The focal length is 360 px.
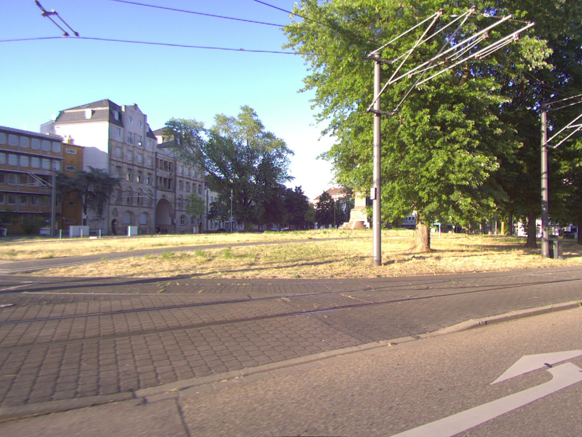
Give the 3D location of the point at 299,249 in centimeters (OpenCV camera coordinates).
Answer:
(39, 132, 1566)

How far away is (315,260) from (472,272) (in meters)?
5.18

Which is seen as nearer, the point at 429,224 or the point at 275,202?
the point at 429,224

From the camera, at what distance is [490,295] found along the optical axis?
7166 mm

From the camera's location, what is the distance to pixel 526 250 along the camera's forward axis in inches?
747

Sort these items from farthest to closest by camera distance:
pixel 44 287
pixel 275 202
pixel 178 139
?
pixel 275 202 → pixel 178 139 → pixel 44 287

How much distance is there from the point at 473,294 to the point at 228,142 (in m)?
52.6

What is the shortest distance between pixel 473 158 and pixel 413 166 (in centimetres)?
210

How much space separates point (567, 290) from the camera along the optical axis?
8.15m

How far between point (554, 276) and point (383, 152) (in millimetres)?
9091

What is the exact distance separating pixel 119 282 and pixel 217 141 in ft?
166

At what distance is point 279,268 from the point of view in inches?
429

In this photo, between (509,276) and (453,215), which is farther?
(453,215)

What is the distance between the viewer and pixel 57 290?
7.93 metres

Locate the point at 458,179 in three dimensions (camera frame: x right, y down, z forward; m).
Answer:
(5.96, -1.33, 12.38)

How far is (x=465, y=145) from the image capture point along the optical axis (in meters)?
15.5

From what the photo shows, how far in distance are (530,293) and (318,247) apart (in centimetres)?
1017

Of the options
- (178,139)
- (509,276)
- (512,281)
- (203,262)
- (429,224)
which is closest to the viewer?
(512,281)

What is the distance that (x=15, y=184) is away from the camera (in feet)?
201

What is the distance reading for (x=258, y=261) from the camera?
12.8 meters

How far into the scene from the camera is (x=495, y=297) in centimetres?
702

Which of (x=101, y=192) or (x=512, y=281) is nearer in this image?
(x=512, y=281)

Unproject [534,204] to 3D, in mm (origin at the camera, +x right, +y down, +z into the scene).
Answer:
(13785, -750, 19553)
